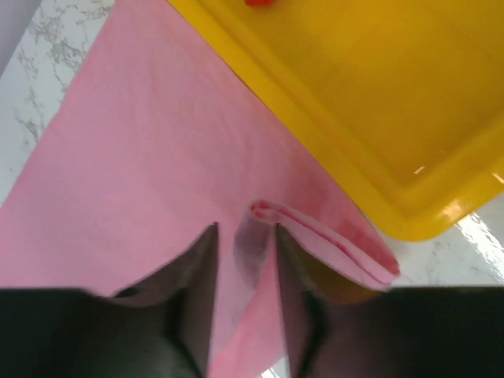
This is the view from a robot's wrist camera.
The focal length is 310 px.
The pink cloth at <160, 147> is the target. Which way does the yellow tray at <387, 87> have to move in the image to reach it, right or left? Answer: left
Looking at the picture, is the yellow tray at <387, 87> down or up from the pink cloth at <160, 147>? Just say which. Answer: up
